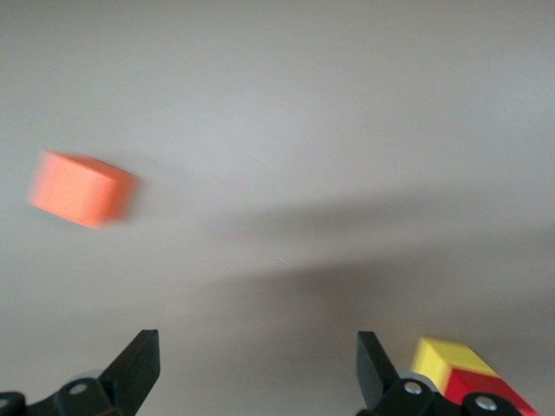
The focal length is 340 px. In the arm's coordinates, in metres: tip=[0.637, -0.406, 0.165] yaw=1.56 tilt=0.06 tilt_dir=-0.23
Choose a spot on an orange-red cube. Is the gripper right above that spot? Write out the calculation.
Orange-red cube: at (80, 188)
Where the gripper would land: (272, 248)
Offset right in the picture ≈ -0.162 m
Offset up in the picture ≈ 0.067 m
Picture right, in the arm's axes = (cos(yaw), sin(yaw)) = (cos(1.56), sin(1.56)) = (0.011, 1.000)
Picture up, in the arm's axes = (-sin(yaw), cos(yaw)) = (-1.000, 0.011)
Move = offset right × picture right + offset up × picture up = -0.162 × (0.011, 1.000) + 0.067 × (-1.000, 0.011) = (-0.069, -0.161) m
Goal = tip + move = (0.637, -0.406) + (-0.069, -0.161) = (0.568, -0.567) m
Distance to move = √((-0.069)² + (-0.161)²) = 0.175 m
Lined up (within 0.02 m)? 0.175 ≥ 0.02, so no
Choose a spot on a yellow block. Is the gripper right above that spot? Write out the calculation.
Yellow block: at (436, 357)
Where the gripper would land: (272, 248)
Offset right in the picture ≈ 0.153 m
Offset up in the picture ≈ -0.098 m
Picture right, in the arm's axes = (cos(yaw), sin(yaw)) = (cos(1.56), sin(1.56)) = (0.011, 1.000)
Picture up, in the arm's axes = (-sin(yaw), cos(yaw)) = (-1.000, 0.011)
Move = offset right × picture right + offset up × picture up = 0.153 × (0.011, 1.000) + (-0.098) × (-1.000, 0.011) = (0.100, 0.152) m
Goal = tip + move = (0.637, -0.406) + (0.100, 0.152) = (0.737, -0.254) m
Distance to move = √(0.100² + 0.152²) = 0.182 m
Lined up (within 0.02 m)? 0.182 ≥ 0.02, so no
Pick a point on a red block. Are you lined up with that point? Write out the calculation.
Red block: at (463, 381)
Where the gripper would land: (272, 248)
Offset right in the picture ≈ 0.155 m
Offset up in the picture ≈ -0.092 m
Picture right, in the arm's axes = (cos(yaw), sin(yaw)) = (cos(1.56), sin(1.56)) = (0.011, 1.000)
Picture up, in the arm's axes = (-sin(yaw), cos(yaw)) = (-1.000, 0.011)
Move = offset right × picture right + offset up × picture up = 0.155 × (0.011, 1.000) + (-0.092) × (-1.000, 0.011) = (0.094, 0.154) m
Goal = tip + move = (0.637, -0.406) + (0.094, 0.154) = (0.731, -0.252) m
Distance to move = √(0.094² + 0.154²) = 0.180 m
Lined up (within 0.02 m)? 0.180 ≥ 0.02, so no
